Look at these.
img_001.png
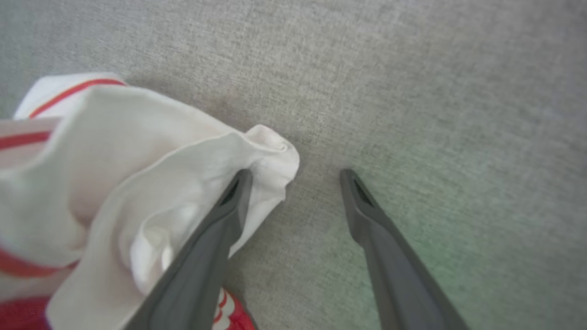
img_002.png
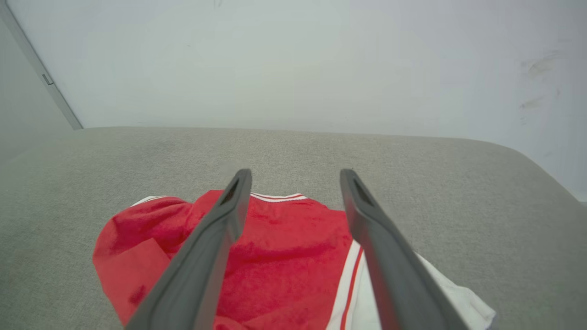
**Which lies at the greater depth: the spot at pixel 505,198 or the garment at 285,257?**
spot at pixel 505,198

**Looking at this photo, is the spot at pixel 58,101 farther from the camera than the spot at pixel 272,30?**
Yes

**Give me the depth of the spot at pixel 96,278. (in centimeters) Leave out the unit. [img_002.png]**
23.0

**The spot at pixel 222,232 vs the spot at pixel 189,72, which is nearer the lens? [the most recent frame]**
spot at pixel 222,232

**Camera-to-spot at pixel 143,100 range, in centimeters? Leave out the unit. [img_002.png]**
69.5

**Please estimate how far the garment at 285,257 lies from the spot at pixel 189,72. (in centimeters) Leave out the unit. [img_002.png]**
58.7

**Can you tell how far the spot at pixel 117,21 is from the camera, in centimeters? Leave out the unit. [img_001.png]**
11.5

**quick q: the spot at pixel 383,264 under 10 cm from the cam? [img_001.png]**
Yes

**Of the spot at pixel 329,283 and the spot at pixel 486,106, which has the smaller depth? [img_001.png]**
spot at pixel 486,106

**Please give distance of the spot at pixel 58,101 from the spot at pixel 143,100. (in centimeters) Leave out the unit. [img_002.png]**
34.0

